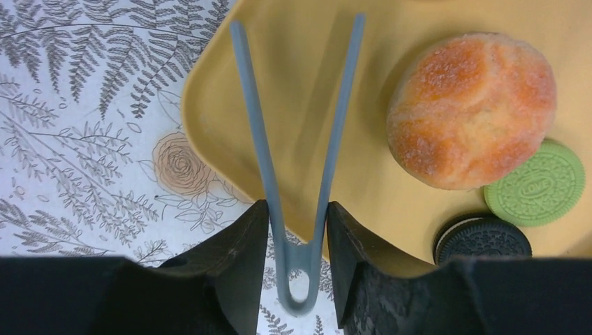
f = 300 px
To line up with the green cookie, the gripper should sidestep right.
Left/right direction to push the green cookie to the yellow tray at (299,29): left.
Looking at the gripper, you'd find the orange bun off to the right in this shot.
Toward the green cookie, the yellow tray at (299,29) must move in the image in this vertical direction: down.
The way the yellow tray at (299,29) must go, vertically in the frame, to land at the orange bun is down.
